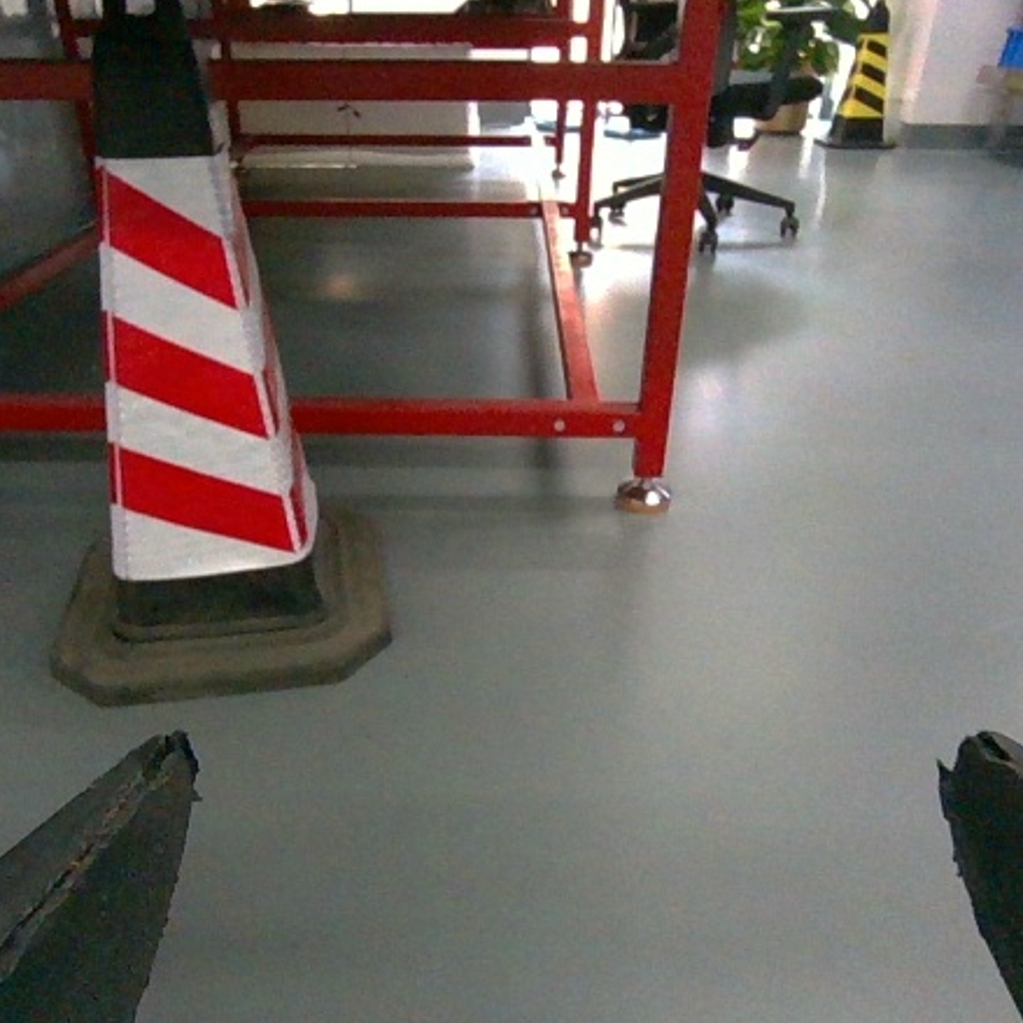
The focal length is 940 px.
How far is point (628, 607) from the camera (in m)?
1.148
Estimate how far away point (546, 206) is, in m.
2.499
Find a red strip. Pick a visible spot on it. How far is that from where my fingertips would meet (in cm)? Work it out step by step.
Where the fingertips would meet: pixel (562, 763), depth ≈ 10.1 cm
Red strip: pixel (140, 227), depth ≈ 86.5 cm
Ahead = object depth − fingertip depth = 86.5 − 10.1 = 76.4 cm
Right of the fingertips ≈ -32.4 cm
Down from the fingertips ≈ -32.6 cm
Total distance = √(ahead² + right² + down²) = √(76.4² + (-32.4)² + (-32.6)²) = 89.2 cm
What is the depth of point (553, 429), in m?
1.300
